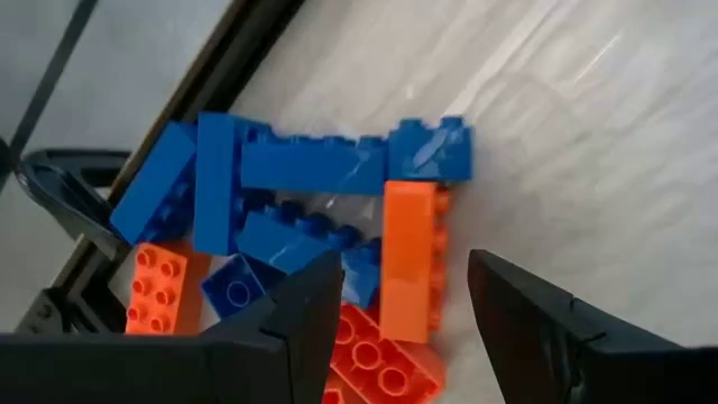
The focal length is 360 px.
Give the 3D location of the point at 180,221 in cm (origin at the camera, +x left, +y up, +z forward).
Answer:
(9.3, -0.8, 18.5)

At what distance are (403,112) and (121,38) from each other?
142.5cm

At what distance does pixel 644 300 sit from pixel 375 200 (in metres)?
0.122

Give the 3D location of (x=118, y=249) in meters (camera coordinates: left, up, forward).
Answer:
(0.131, -0.024, 0.193)

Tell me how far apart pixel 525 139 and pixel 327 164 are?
8.6 centimetres

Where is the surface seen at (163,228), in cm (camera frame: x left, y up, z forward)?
(10.1, -1.1, 18.2)

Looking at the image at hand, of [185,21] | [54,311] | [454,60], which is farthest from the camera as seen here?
[185,21]

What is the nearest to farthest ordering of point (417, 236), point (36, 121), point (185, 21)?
point (417, 236) < point (185, 21) < point (36, 121)

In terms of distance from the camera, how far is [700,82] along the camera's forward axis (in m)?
0.137

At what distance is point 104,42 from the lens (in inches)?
48.36

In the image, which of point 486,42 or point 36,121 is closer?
point 486,42

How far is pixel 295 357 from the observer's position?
0.211 feet

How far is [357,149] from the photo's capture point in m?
0.142

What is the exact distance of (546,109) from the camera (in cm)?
15.3

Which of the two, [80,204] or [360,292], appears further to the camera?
[80,204]

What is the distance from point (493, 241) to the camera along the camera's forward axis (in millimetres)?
164

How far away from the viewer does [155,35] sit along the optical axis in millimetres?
1170

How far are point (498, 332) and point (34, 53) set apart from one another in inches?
72.69

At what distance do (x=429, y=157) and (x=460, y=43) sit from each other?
0.063m

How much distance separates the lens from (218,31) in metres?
0.172

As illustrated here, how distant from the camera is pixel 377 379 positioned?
0.521 feet

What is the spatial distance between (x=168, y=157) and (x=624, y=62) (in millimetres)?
199

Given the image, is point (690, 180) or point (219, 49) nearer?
point (690, 180)
